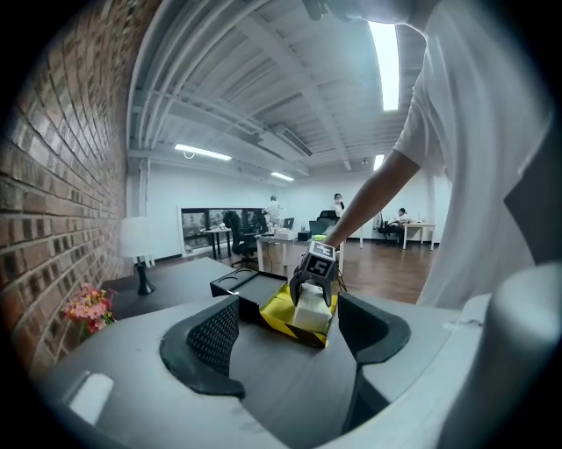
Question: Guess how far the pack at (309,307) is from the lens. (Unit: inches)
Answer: 12.6 in

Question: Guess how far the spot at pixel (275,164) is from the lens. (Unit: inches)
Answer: 173.6 in

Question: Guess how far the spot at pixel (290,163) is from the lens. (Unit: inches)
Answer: 171.3 in

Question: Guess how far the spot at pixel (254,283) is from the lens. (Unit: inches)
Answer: 20.4 in

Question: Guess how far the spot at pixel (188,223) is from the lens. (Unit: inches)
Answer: 136.0 in

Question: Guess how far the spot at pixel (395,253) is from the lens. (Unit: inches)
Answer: 119.7 in

